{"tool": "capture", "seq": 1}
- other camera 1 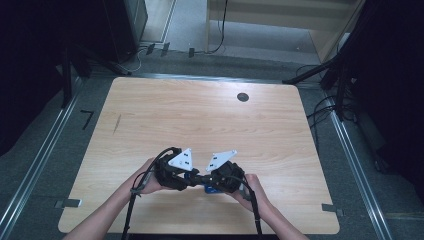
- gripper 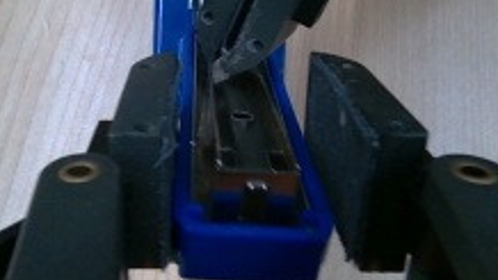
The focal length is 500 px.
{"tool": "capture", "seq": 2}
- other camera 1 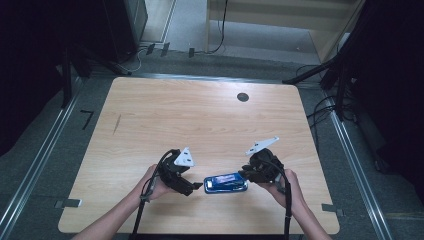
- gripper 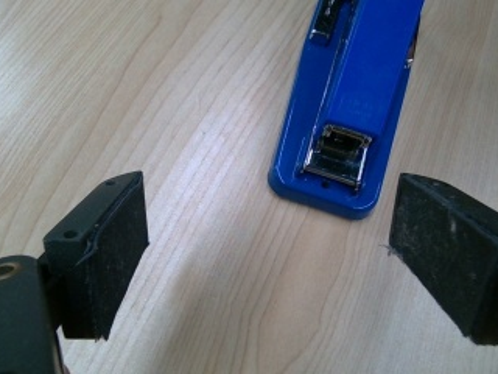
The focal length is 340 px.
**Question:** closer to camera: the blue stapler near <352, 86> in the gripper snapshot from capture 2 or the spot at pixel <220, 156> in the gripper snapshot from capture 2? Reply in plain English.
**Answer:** Going with the blue stapler near <352, 86> in the gripper snapshot from capture 2.

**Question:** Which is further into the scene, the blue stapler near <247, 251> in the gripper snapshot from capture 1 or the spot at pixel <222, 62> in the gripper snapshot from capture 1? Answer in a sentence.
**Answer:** My answer is the spot at pixel <222, 62> in the gripper snapshot from capture 1.

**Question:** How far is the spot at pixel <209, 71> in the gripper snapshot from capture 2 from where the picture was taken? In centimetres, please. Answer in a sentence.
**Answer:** The depth is 18.0 centimeters.

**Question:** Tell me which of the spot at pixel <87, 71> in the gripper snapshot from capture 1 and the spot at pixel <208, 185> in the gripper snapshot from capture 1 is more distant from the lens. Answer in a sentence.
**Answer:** The more distant is the spot at pixel <87, 71> in the gripper snapshot from capture 1.

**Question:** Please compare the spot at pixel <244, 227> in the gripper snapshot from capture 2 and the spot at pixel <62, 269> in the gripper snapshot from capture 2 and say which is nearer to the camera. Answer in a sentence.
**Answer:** The closer one is the spot at pixel <62, 269> in the gripper snapshot from capture 2.

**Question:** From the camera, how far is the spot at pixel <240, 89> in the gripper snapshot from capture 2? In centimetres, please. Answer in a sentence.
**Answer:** I'd say 17.7 centimeters.

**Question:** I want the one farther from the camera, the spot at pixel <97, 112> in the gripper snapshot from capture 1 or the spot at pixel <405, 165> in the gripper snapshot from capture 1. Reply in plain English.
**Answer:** Farther: the spot at pixel <97, 112> in the gripper snapshot from capture 1

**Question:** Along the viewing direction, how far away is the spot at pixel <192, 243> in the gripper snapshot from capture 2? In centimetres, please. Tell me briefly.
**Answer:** Roughly 14.5 centimeters from the viewpoint.

